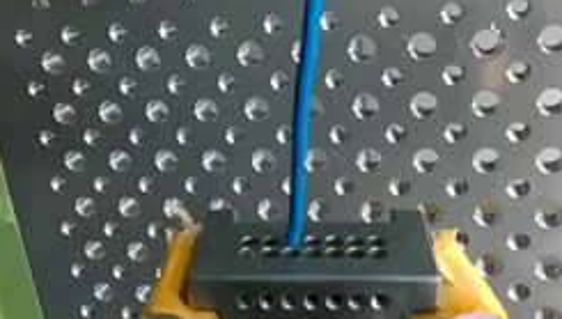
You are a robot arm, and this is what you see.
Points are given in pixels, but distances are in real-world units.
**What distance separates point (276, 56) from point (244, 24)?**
1.6 centimetres.

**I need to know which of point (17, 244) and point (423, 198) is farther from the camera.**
Point (17, 244).

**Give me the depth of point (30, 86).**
27.4 centimetres.

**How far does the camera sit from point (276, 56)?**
24.0 centimetres.

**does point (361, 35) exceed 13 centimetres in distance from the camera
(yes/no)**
Yes.

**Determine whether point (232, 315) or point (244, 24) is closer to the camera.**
Point (232, 315).

